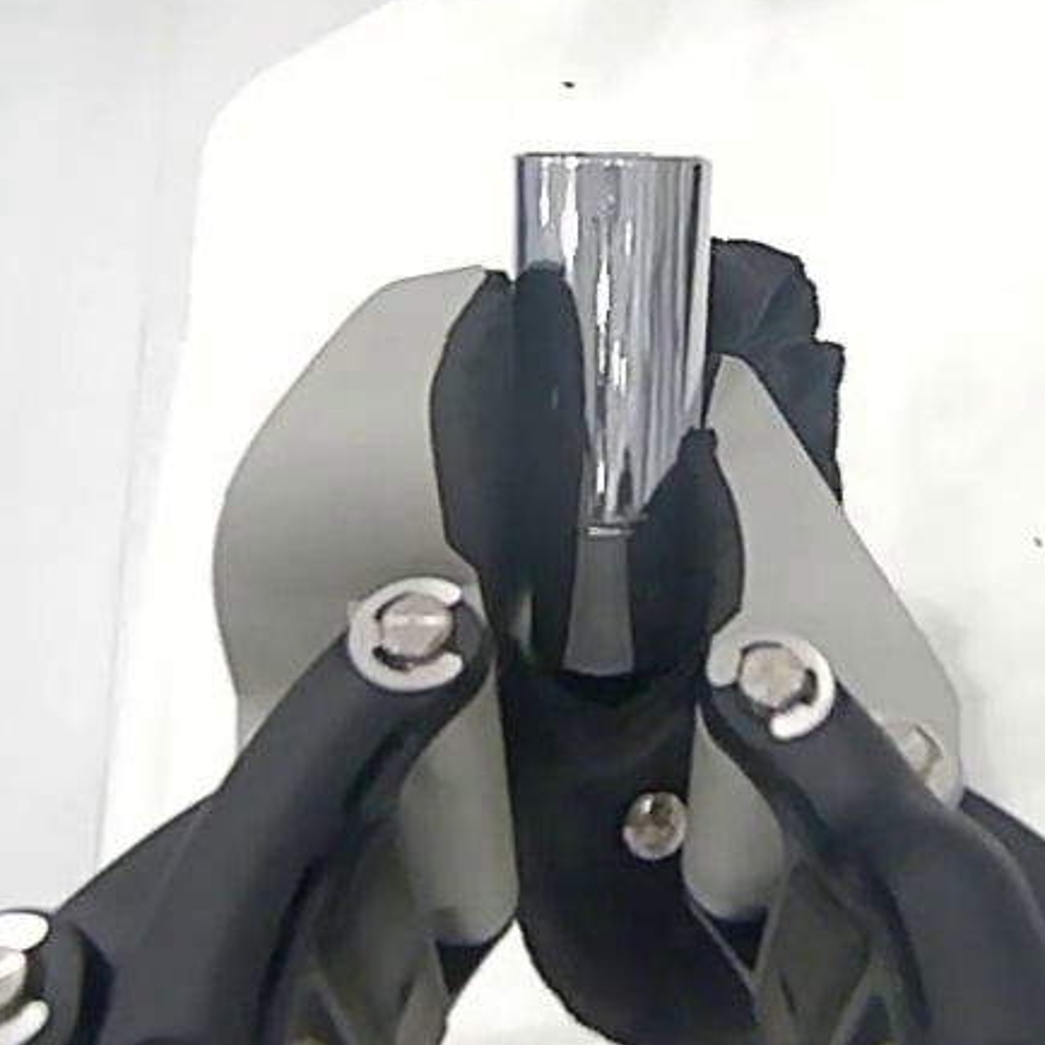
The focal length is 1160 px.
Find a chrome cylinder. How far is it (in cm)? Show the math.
Position in the image: (605, 225)
Endpoints: (612, 155), (612, 672)
Span in the image = 672 - 155 = 517 px
True span ≈ 4.9 cm
Depth = focal length × true span / span in the image = 1160 × 4.9 / 517 = 11.0 cm
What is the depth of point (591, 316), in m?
0.109
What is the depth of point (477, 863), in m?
0.093
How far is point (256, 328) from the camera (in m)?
0.584
